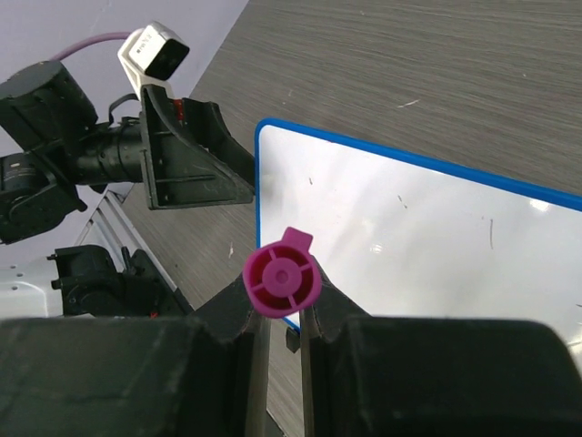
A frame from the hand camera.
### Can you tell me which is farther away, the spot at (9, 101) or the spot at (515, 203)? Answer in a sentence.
The spot at (9, 101), it's more distant.

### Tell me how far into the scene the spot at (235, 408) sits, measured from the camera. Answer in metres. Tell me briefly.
Around 0.061 m.

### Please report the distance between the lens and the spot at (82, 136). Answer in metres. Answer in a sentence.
I'd say 0.322 m.

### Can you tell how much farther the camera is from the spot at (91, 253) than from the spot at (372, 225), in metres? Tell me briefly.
Roughly 0.204 m farther from the camera.

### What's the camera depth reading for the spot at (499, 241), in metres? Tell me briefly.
Around 0.196 m.

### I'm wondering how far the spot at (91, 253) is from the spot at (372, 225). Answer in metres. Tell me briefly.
About 0.383 m, straight-line.

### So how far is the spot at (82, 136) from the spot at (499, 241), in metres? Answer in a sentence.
My estimate is 0.343 m.

